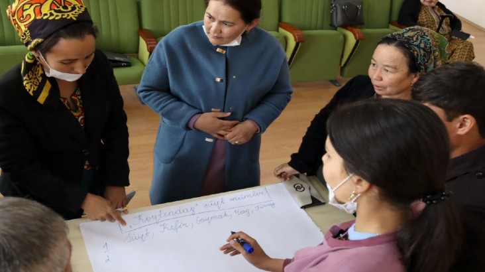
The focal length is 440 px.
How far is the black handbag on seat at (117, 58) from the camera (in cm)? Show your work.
Opposite edges: (103, 51), (131, 65)
Physical size ≈ 26.2 cm
Size in pixels = √((131 − 103)² + (65 − 51)²) = 31 px
Distance = focal length × physical size / size in pixels = 440 × 26.2 / 31 = 371.9 cm
